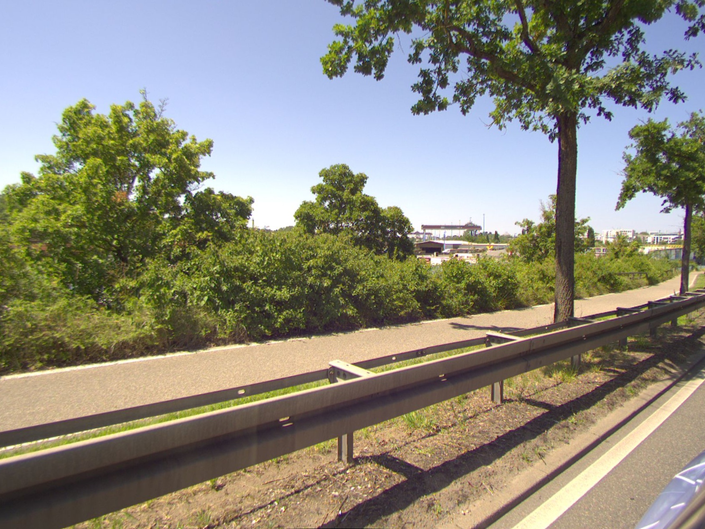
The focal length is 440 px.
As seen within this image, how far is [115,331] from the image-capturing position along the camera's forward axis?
528 centimetres

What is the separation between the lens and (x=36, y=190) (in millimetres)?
7775

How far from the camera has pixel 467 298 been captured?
34.8ft

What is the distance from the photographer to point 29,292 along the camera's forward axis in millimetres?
5282

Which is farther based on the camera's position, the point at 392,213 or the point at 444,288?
the point at 392,213

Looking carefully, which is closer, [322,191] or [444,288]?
[444,288]

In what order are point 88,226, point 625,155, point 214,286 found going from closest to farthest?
1. point 214,286
2. point 88,226
3. point 625,155

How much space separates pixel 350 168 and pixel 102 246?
10.8 metres

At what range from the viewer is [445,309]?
31.8 ft

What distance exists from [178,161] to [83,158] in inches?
90.9

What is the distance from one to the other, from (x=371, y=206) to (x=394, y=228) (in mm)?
3184

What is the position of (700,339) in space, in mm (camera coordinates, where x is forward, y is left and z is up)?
(7976, -6159, -1277)

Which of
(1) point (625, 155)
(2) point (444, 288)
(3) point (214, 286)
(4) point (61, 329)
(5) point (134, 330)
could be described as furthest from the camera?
(1) point (625, 155)

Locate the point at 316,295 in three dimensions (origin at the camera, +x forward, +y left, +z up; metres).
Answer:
(7.47, 0.62, -0.51)

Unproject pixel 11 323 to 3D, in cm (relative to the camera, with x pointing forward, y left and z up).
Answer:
(472, 377, -63)

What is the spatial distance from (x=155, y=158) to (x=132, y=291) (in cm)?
227

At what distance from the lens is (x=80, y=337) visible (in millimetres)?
5046

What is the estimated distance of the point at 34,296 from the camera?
17.3ft

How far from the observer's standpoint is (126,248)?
7669 mm

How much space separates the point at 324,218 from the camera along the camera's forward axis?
1518 centimetres

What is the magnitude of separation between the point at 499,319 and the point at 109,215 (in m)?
7.93

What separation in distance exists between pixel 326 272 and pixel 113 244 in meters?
4.35

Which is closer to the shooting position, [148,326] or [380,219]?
[148,326]
